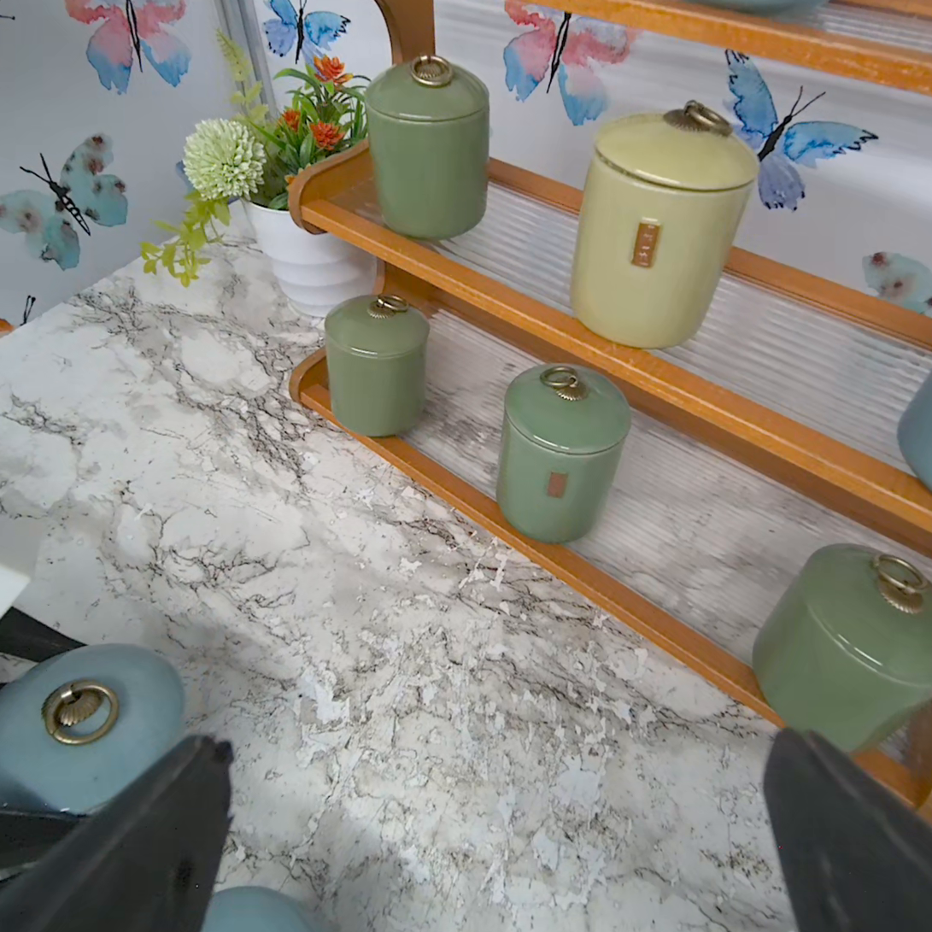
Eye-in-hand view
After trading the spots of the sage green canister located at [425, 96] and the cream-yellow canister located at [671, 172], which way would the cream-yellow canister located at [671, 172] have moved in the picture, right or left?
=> Left
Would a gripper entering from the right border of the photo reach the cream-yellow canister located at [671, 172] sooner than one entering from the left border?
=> Yes
